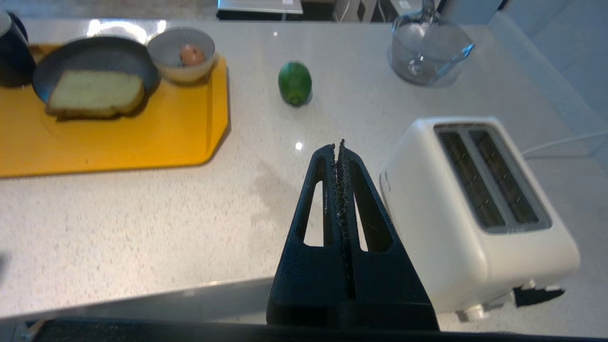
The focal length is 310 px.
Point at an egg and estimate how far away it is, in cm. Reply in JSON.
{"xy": [191, 53], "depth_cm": 54.5}
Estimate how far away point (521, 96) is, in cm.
69.3
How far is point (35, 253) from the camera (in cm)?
38.9
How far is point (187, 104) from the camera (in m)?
0.551
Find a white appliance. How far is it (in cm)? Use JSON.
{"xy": [488, 242], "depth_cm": 30.9}
